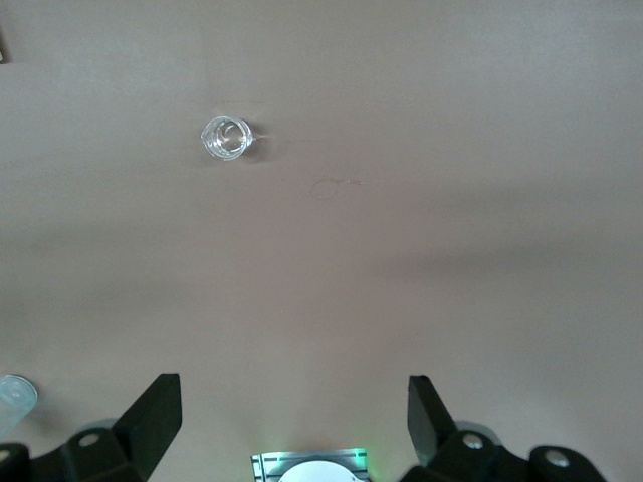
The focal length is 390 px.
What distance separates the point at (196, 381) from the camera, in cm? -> 61.1 cm
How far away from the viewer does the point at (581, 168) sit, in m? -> 0.511 m
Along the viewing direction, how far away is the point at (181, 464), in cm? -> 66.4 cm
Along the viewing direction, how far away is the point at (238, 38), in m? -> 0.460 m
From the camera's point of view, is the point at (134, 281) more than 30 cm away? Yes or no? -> yes
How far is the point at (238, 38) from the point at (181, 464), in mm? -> 674 mm
